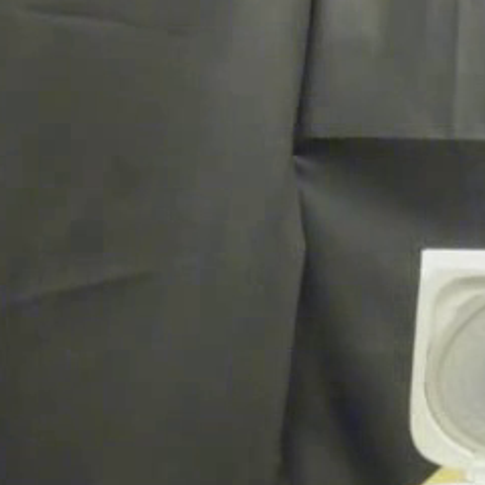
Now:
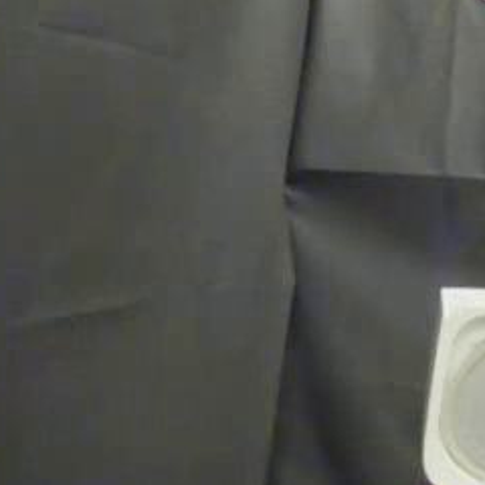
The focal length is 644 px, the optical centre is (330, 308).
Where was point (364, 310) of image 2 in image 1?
[377, 276]
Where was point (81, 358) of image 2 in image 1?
[82, 331]
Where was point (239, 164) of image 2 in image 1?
[244, 135]
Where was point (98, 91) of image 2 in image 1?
[90, 69]
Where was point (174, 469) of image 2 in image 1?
[184, 441]
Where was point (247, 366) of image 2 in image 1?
[260, 338]
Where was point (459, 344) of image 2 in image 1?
[441, 307]
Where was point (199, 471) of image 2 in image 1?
[210, 443]
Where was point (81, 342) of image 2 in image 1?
[82, 315]
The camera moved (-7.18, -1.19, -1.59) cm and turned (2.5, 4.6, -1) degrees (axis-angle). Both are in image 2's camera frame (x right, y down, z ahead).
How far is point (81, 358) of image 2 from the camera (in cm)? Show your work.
In image 1: (82, 331)
Lens distortion: too large to triangulate
Estimated depth ≈ 82.6 cm
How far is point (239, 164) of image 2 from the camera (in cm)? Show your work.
In image 1: (244, 135)
Lens distortion: too large to triangulate
Estimated depth ≈ 109.5 cm
